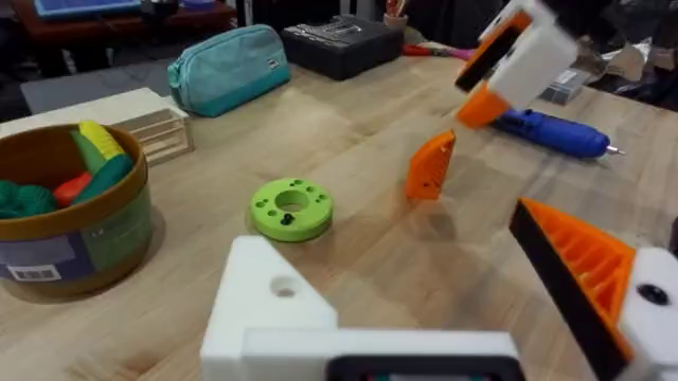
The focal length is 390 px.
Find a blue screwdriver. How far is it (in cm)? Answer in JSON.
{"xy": [556, 131], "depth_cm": 56.5}
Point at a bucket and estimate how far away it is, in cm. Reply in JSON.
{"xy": [64, 213], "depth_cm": 26.9}
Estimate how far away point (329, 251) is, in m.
0.39
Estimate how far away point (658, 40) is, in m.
1.40
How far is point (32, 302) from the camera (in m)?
0.32
